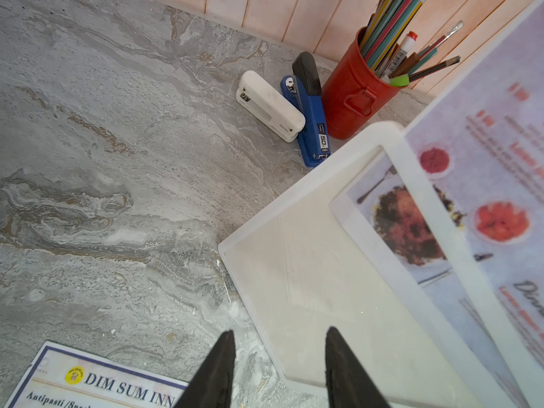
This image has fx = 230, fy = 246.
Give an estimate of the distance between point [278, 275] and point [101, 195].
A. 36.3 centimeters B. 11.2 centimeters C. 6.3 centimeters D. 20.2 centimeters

D.

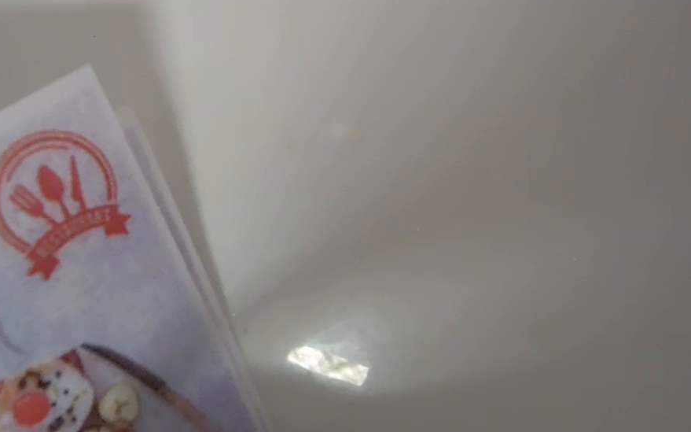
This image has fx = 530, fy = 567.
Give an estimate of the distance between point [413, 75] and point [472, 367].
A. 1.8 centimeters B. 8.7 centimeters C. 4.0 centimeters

C.

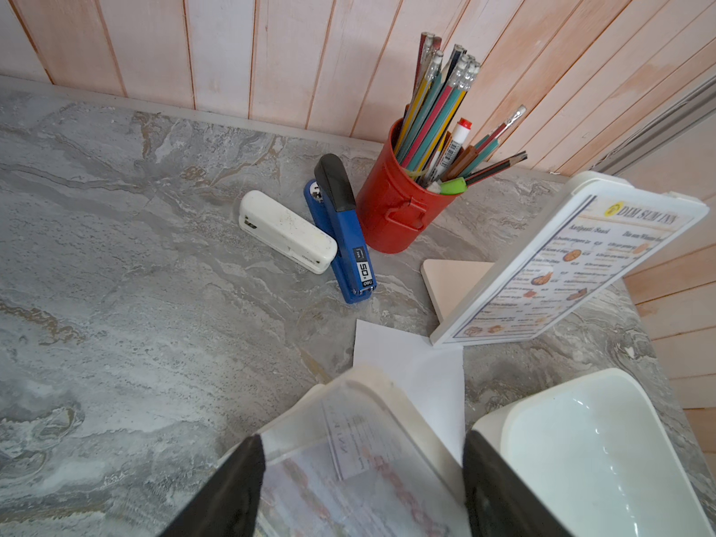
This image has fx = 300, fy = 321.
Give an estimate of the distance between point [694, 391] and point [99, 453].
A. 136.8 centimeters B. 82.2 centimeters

B.

